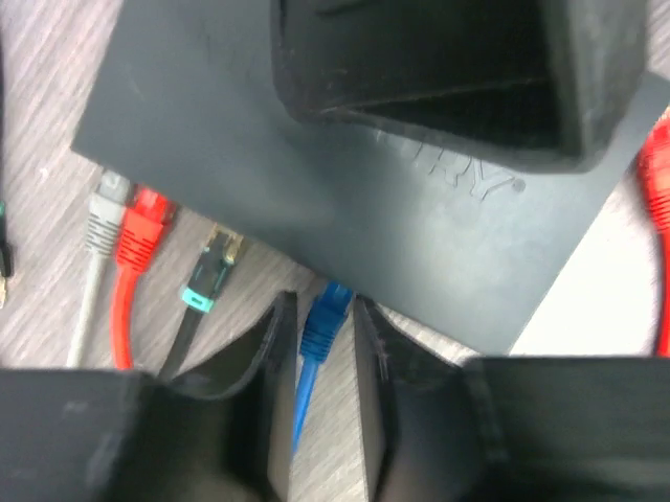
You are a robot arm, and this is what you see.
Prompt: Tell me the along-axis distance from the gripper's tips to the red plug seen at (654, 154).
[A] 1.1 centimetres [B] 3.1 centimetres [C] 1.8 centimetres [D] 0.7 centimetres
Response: [B] 3.1 centimetres

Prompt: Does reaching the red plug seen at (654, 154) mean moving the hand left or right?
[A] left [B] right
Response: [B] right

